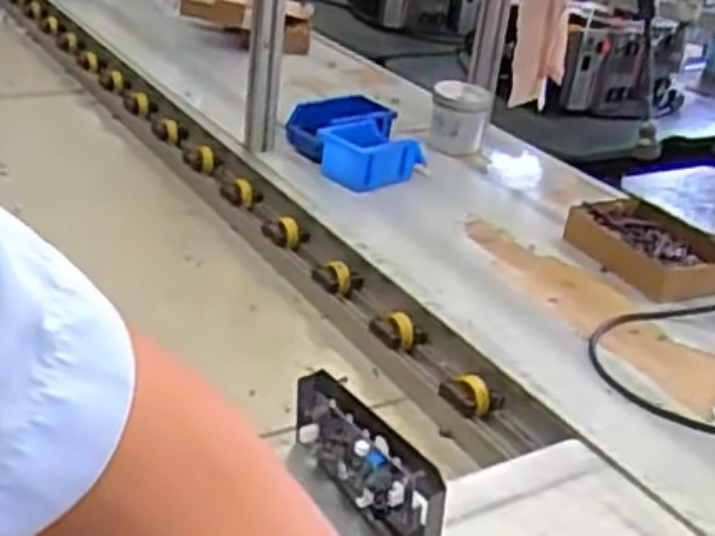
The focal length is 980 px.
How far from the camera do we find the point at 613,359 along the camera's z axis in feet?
3.733

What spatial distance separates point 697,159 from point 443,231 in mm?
645

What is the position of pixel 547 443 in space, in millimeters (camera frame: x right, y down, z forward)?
(194, 179, 1015)

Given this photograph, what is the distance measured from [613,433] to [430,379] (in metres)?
0.220

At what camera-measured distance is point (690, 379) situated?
1.120m

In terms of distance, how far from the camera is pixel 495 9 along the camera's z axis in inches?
78.61

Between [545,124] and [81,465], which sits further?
[545,124]

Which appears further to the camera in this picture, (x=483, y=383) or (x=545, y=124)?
(x=545, y=124)

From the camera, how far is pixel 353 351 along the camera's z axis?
1246 mm

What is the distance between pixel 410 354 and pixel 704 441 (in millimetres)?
343

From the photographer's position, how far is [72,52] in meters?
2.184

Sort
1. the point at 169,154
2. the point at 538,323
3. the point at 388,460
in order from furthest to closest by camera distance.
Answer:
the point at 169,154 > the point at 538,323 > the point at 388,460

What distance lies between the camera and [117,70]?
2.023m

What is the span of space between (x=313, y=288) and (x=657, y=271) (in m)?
0.471

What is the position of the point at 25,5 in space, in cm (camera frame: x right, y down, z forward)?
(-84.0, -66.5, 245.8)

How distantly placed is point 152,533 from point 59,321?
2.37 inches

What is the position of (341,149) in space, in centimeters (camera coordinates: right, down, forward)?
(-2.5, -18.3, 151.6)

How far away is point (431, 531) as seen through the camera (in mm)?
619

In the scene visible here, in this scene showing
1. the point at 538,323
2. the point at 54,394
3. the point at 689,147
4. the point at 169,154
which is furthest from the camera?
the point at 689,147

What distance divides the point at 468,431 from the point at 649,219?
564 mm

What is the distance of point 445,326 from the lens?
1.183 meters

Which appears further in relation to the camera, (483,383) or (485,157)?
(485,157)

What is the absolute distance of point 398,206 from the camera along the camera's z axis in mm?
1524
